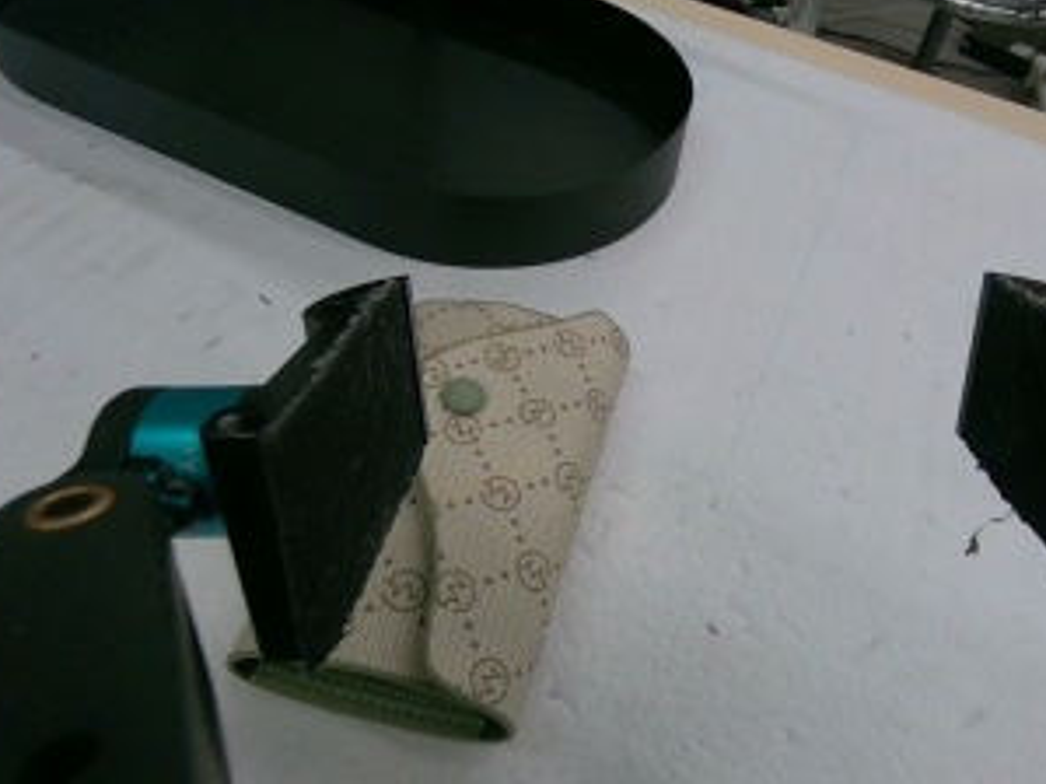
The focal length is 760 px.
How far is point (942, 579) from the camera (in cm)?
19.9
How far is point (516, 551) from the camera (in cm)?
15.9
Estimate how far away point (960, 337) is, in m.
0.263
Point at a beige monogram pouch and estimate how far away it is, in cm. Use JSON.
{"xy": [428, 666], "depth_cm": 14.0}
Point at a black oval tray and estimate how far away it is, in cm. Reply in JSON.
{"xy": [414, 92], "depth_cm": 31.4}
